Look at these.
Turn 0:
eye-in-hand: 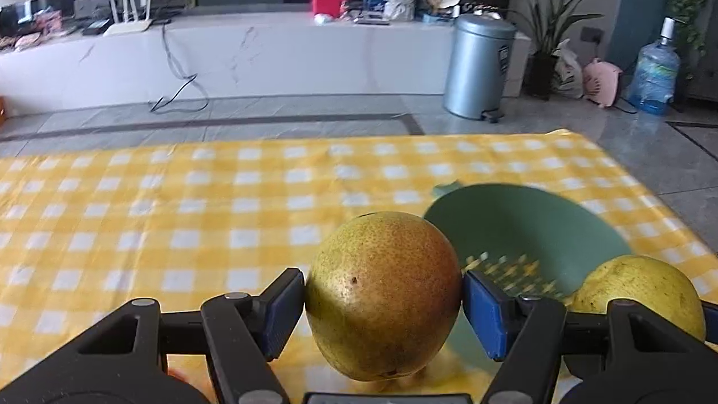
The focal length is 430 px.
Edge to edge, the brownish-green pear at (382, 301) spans two inches.
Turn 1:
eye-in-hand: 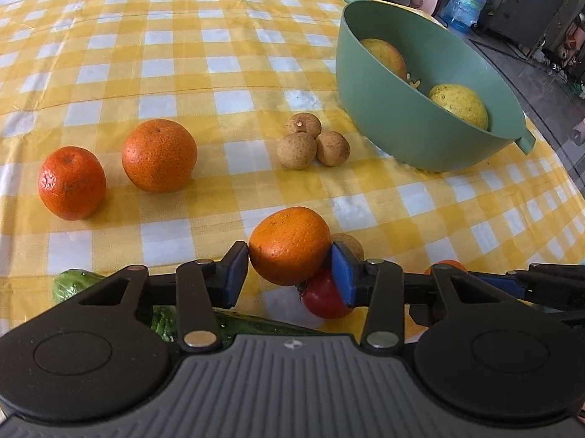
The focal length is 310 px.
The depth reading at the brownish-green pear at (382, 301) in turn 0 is five inches.
